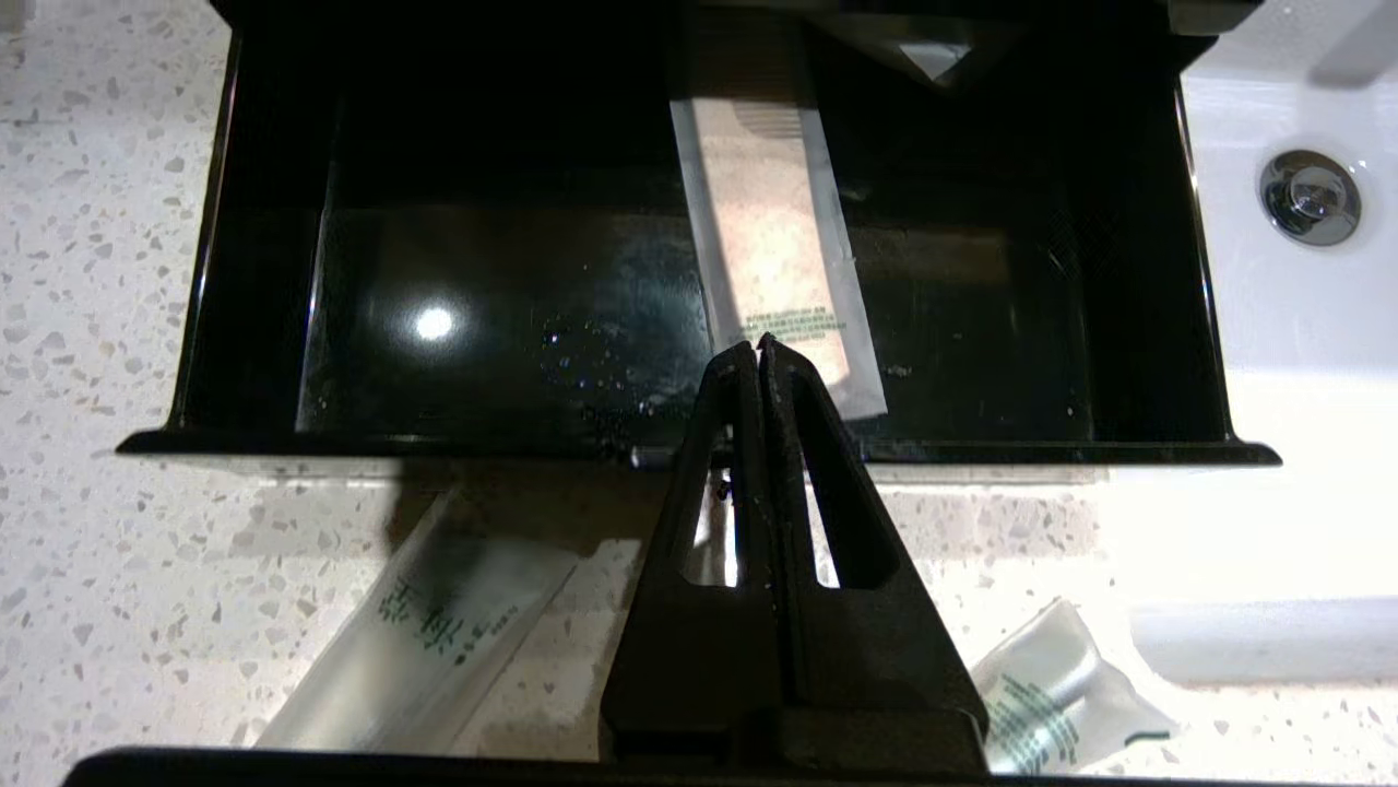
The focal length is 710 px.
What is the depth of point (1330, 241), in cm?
37.9
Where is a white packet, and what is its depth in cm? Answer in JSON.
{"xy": [390, 692], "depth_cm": 15.9}
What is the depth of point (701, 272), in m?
0.178
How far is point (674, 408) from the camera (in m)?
0.173
